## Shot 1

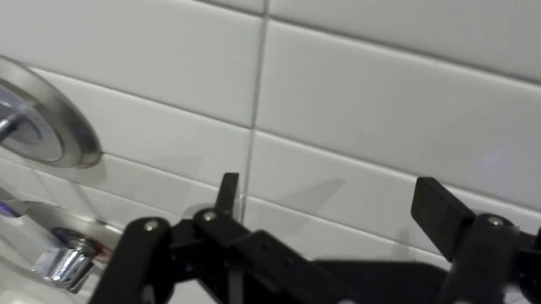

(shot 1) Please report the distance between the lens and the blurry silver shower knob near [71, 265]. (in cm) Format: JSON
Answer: {"result_cm": 42.7}
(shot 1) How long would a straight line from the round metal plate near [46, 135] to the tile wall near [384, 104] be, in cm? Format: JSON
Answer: {"result_cm": 26.8}
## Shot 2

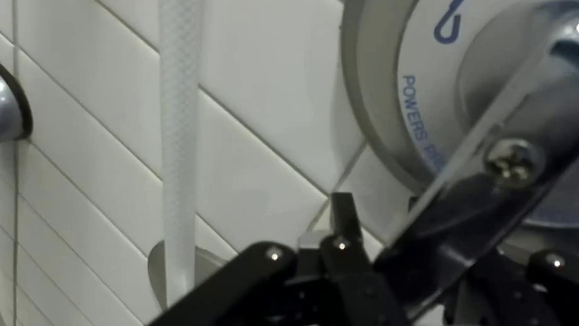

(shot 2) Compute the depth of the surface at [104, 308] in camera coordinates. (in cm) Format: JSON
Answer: {"result_cm": 39.5}
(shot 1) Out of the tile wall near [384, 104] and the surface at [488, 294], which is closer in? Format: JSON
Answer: {"result": "surface at [488, 294]"}
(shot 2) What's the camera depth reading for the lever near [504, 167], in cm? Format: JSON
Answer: {"result_cm": 9.4}
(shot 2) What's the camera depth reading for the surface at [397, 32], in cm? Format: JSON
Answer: {"result_cm": 14.7}
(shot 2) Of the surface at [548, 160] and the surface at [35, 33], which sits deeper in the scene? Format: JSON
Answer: {"result": "surface at [35, 33]"}
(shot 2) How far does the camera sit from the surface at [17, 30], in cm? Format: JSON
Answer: {"result_cm": 30.9}
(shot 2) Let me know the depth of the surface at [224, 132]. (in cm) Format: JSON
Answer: {"result_cm": 22.5}
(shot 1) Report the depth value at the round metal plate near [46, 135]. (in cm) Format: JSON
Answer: {"result_cm": 27.4}
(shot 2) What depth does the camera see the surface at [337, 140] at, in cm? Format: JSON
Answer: {"result_cm": 19.0}
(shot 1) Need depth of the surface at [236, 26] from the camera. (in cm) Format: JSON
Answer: {"result_cm": 18.2}
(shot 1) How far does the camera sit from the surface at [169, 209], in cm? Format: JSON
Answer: {"result_cm": 32.2}
